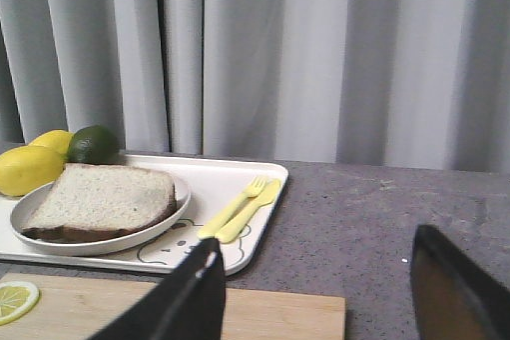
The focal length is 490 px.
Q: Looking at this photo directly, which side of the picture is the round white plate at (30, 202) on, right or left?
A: left
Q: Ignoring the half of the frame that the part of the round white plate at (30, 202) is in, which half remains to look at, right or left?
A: right
